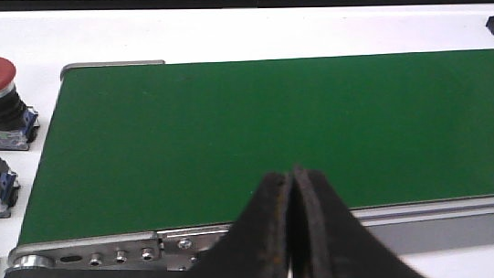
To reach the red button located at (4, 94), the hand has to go left.
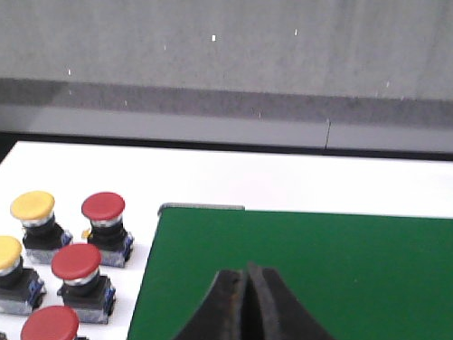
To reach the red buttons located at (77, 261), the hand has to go left.
